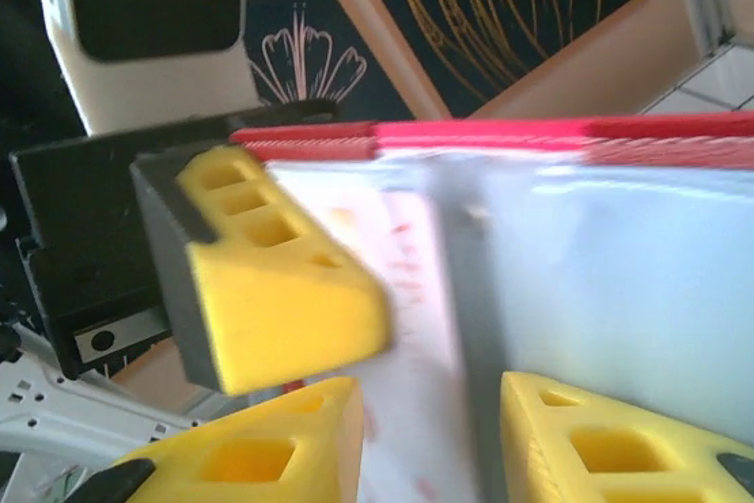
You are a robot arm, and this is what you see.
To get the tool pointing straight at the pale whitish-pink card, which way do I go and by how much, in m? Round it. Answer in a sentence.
Shift it 0.00 meters left and 0.02 meters down.

